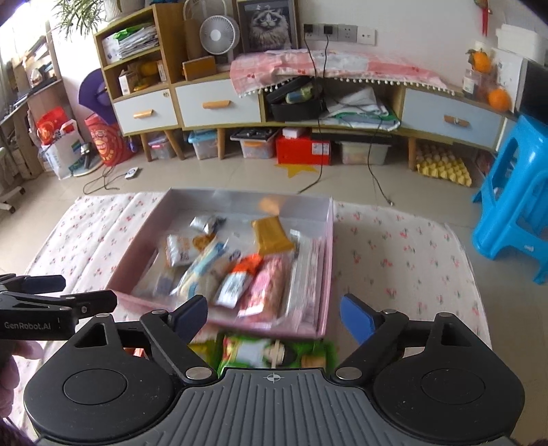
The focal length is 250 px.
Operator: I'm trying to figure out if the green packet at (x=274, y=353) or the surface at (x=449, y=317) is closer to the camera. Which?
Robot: the surface at (x=449, y=317)
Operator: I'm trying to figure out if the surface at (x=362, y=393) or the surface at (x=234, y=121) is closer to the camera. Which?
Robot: the surface at (x=362, y=393)
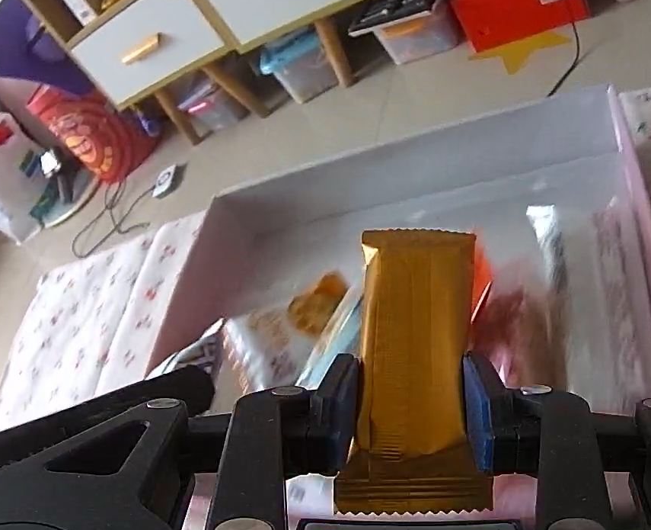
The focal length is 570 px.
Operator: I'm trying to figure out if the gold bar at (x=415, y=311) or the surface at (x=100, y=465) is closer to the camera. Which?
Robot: the surface at (x=100, y=465)
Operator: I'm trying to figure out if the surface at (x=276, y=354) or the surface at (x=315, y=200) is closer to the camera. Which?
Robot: the surface at (x=276, y=354)
